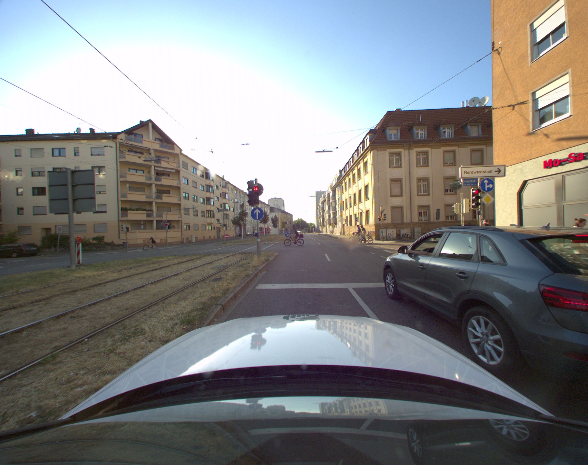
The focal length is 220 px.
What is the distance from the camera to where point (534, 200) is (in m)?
9.08

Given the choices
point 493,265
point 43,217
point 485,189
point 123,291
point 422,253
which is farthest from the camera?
point 43,217

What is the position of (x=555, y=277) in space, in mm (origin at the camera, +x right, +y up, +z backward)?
(2184, -383, -1866)

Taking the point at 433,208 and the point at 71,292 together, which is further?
the point at 433,208

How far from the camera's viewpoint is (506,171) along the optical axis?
1014 centimetres

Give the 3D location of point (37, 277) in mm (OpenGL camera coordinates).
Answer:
(-9274, -1625, -7835)

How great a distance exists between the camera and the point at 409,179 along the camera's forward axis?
27.1 m

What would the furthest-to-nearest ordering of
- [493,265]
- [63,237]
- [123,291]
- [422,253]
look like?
[63,237], [123,291], [422,253], [493,265]

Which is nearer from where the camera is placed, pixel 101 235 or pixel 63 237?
pixel 63 237

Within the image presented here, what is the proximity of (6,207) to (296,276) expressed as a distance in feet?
161

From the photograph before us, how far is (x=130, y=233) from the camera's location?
31871mm

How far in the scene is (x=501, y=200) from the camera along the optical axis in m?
10.5

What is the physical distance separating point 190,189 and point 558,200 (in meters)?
45.5

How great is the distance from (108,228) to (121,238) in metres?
2.47

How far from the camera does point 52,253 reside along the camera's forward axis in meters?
25.7

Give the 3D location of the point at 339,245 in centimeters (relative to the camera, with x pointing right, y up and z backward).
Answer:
(394, -131, -2068)

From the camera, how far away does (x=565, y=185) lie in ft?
26.3

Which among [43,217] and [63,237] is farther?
[43,217]

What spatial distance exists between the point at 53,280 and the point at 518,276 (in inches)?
460

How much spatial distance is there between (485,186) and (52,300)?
1466 cm

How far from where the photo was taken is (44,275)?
8053 millimetres

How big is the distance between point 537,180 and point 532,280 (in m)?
10.7

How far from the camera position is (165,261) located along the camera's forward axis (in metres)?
11.8
